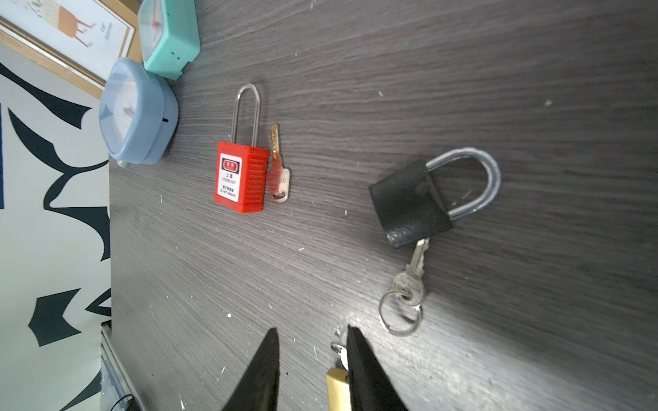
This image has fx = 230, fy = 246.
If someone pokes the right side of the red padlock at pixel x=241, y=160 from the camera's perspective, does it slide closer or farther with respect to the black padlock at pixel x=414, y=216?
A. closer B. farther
B.

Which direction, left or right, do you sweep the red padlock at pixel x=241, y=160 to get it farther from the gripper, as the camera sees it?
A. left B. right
A.

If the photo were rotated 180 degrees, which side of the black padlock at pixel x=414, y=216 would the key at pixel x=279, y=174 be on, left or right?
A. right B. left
A.

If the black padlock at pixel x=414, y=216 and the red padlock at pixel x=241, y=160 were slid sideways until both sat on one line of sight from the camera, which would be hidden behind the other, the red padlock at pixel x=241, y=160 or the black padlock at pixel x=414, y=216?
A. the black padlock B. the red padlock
B.

